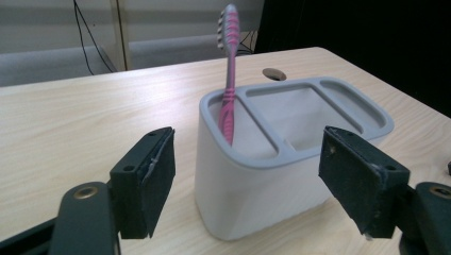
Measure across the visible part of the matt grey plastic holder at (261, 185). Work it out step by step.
True size ~ 12.4 cm
Edge pixels: (281, 82), (302, 211)
Size in pixels = sqrt((302 - 281)**2 + (211 - 82)**2) = 131 px
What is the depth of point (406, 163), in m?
0.321
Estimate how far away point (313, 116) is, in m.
0.241
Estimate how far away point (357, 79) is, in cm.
50.8
